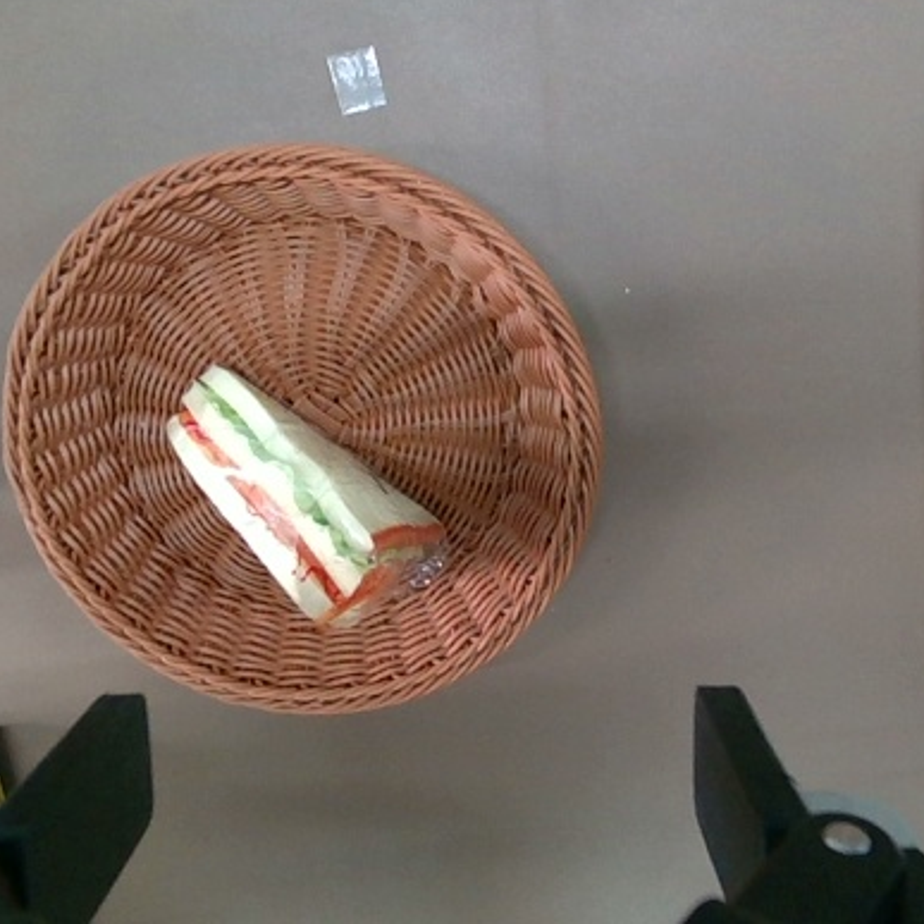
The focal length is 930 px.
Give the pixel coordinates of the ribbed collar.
Ribbed collar not found.
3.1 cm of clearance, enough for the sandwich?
Nope.
